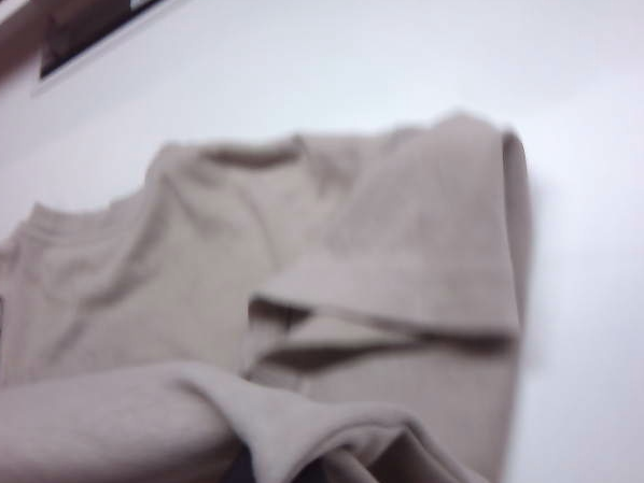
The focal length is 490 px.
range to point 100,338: 0.349 meters
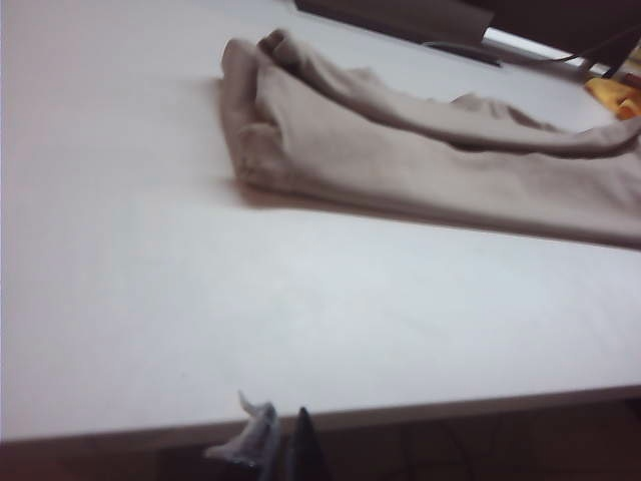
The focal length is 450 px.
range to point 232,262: 0.283 meters
